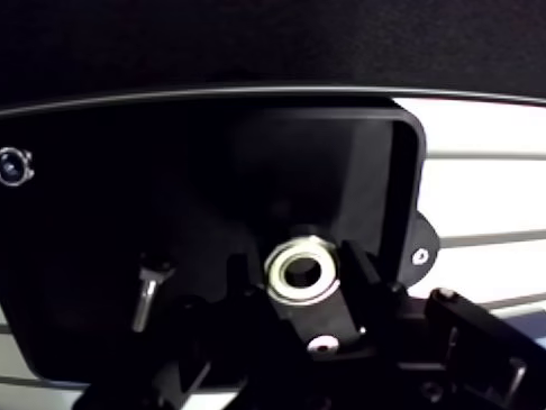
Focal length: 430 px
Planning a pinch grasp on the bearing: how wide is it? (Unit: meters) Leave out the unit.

0.029

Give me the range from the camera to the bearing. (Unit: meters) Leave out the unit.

0.176

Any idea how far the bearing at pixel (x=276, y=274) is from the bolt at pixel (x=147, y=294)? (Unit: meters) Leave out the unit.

0.063

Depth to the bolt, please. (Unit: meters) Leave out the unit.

0.198

